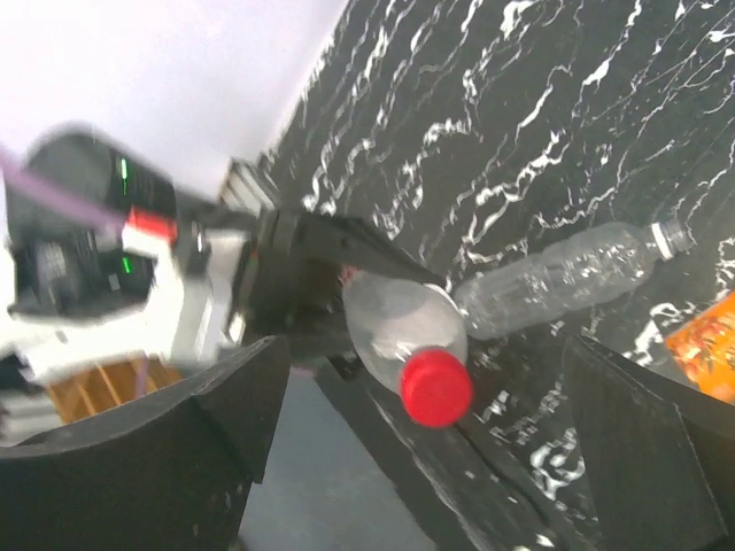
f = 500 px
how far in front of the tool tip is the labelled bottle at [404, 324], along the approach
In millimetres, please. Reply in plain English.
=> Moving straight along its axis, the tool tip reaches the level of the labelled bottle at [404, 324] after 72 mm.
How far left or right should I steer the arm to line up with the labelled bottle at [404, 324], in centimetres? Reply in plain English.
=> The lateral shift required before the jaws line up with the labelled bottle at [404, 324] is 1.1 cm left.
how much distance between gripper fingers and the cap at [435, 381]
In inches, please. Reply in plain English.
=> From the fingertips, the distance to the cap at [435, 381] comes to 2.7 in.
